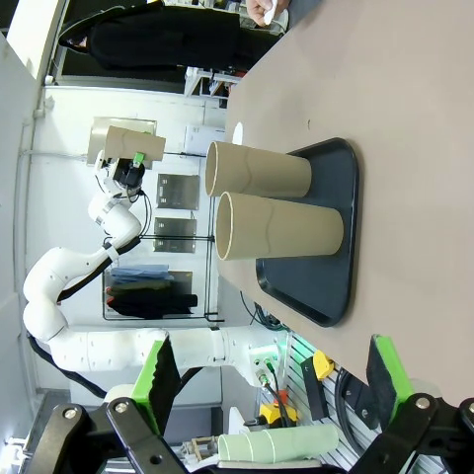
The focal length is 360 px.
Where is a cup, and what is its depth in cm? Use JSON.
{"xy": [237, 168], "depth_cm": 50.3}
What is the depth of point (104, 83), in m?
3.890
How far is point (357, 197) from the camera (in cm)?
44.4
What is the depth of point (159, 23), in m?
1.888
